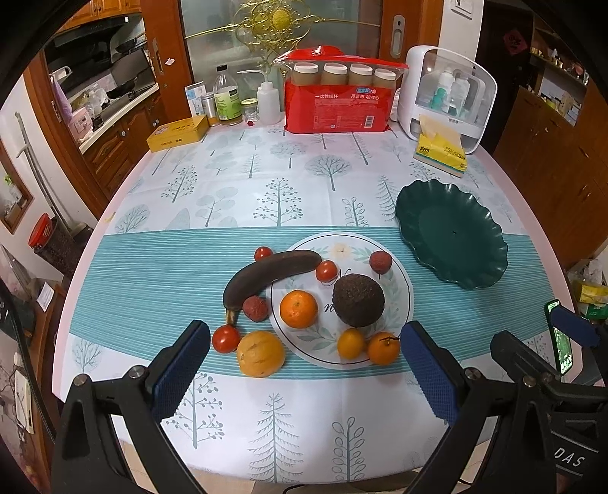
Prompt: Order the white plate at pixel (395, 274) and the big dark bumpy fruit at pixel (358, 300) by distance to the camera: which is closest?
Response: The big dark bumpy fruit

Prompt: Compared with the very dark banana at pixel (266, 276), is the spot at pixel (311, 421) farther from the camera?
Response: No

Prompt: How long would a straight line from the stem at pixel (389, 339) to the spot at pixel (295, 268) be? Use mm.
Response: 146 millimeters

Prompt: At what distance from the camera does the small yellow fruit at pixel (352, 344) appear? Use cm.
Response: 24.2 centimeters

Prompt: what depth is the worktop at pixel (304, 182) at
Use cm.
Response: 42.9 centimeters

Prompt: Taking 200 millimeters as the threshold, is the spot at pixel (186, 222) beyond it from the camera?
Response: Yes

